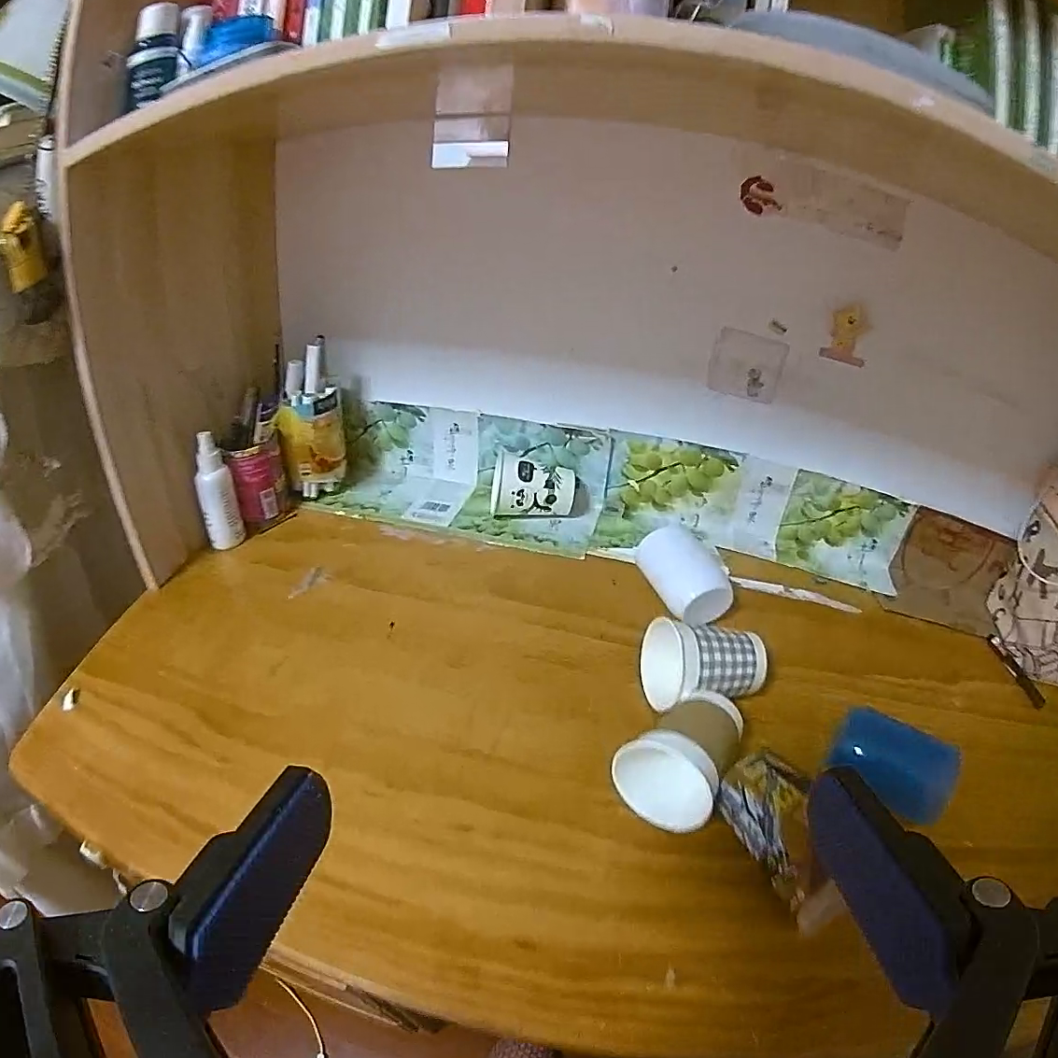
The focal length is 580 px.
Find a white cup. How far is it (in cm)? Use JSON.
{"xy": [684, 570], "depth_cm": 50.9}
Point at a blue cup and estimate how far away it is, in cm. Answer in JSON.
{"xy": [912, 768], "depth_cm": 34.9}
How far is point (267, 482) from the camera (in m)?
0.561
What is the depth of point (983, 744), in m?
0.429
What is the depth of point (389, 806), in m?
0.358
